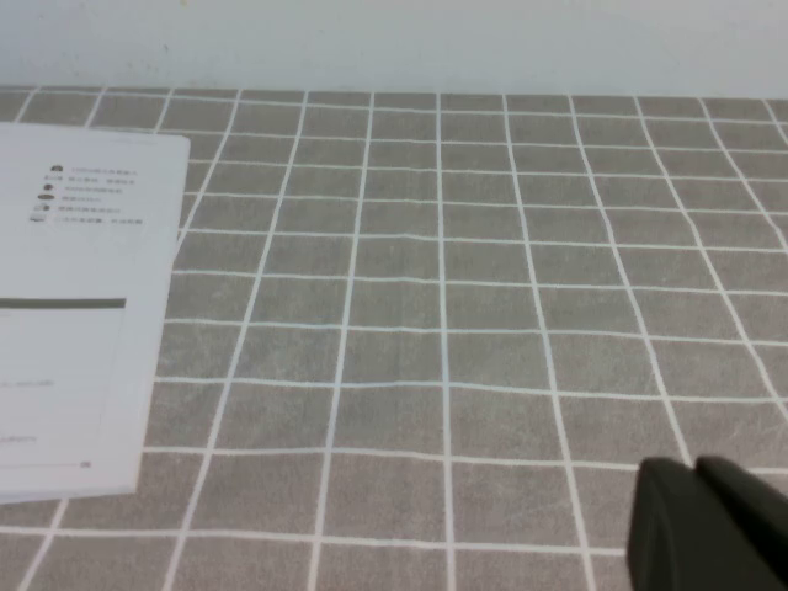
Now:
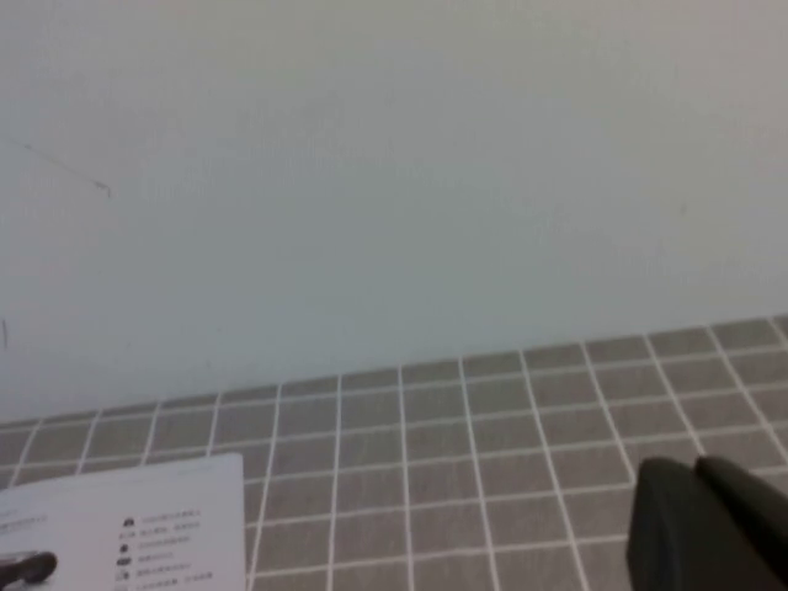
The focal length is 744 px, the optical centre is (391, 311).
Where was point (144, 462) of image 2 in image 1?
[84, 128]
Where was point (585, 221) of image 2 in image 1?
out of view
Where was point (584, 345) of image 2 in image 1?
[571, 102]
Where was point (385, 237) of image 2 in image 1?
out of view
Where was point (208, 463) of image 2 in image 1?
[153, 139]
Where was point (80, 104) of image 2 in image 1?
out of view
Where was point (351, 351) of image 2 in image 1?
[324, 65]
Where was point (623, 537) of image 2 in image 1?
[582, 246]
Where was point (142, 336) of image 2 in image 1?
out of view
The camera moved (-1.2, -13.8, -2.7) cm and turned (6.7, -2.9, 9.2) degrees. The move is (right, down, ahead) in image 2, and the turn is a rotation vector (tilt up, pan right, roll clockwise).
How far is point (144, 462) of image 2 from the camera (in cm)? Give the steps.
Same point in image 1: (84, 128)
Lens distortion: small
With the camera's turn undone = (84, 128) rotated by (-6.7, 2.9, -9.2) degrees = (115, 267)
Disparity in y = 267 - 462 = -195 px
Pixels from centre = 267 - 311 = -44 px
Depth = (focal length × move down - pixels from centre × move ahead) / disparity = (744 × (-13.8) - (-44) × (-2.7)) / (-195) = (-10267.2 - 118.8) / (-195) = -10386 / (-195) = 53.3 cm
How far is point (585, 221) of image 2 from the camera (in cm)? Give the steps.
Same point in image 1: out of view, so can't triangulate
Depth by eye ≈ 53.3 cm
